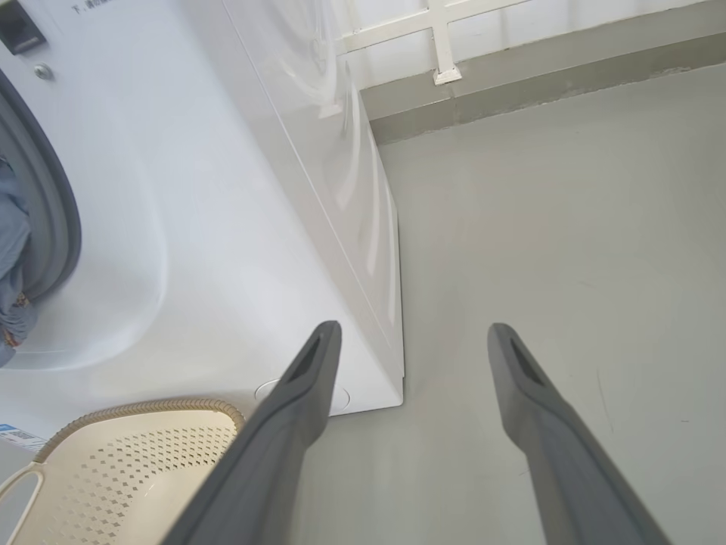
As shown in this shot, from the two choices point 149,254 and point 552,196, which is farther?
point 552,196

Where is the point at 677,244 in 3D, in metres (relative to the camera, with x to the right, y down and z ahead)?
(0.426, -0.038, 0.450)

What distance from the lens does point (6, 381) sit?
0.409 metres

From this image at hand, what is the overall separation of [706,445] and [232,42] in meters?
0.485

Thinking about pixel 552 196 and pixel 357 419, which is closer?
pixel 357 419

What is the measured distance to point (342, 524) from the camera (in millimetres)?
376

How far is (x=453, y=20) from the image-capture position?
791 millimetres

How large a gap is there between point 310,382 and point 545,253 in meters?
0.528

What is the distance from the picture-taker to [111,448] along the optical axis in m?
0.462

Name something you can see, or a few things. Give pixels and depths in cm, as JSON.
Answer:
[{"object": "basket", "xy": [131, 470], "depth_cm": 48.5}, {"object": "machine", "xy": [221, 189], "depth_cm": 23.3}]

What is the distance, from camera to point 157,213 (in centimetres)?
25.1

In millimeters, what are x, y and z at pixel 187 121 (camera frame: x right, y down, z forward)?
(-92, -81, 205)

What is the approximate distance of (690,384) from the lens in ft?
1.095

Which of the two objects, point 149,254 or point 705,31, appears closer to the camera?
point 149,254

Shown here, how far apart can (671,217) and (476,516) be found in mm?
487

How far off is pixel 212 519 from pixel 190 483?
530mm

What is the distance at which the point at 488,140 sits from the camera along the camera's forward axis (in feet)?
2.672

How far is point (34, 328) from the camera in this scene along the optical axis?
37.2cm
